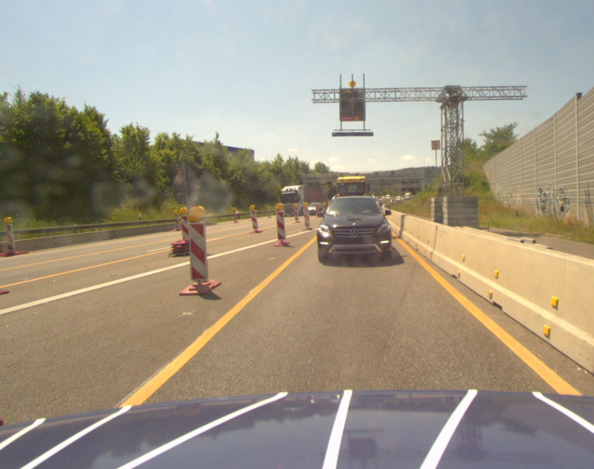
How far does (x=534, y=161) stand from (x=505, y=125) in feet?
114

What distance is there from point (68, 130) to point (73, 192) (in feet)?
18.0

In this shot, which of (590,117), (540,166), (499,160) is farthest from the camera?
(499,160)

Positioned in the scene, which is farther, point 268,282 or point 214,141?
point 214,141

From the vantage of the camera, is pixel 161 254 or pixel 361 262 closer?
pixel 361 262

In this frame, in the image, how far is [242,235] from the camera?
20.9 m

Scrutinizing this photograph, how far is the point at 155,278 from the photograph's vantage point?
9342mm

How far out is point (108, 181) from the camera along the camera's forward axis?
131 ft

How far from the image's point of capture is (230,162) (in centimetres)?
6212

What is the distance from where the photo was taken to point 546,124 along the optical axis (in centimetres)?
1956

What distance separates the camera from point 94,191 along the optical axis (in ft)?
125

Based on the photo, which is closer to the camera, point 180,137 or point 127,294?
point 127,294

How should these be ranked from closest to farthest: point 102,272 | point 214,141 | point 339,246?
point 339,246 < point 102,272 < point 214,141

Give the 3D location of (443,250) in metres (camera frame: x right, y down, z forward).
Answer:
(3.27, 0.34, 7.73)

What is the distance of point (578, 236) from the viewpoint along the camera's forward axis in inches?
450

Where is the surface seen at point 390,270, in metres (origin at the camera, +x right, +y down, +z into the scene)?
(2.30, 0.84, 8.66)

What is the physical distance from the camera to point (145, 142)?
150 ft

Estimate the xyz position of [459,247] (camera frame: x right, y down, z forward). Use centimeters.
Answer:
(312, 25, 666)

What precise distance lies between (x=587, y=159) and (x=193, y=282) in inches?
615

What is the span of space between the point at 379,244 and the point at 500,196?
102ft

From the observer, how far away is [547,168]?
19732 millimetres

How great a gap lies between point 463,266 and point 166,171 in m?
49.8

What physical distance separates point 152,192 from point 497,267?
44.2m
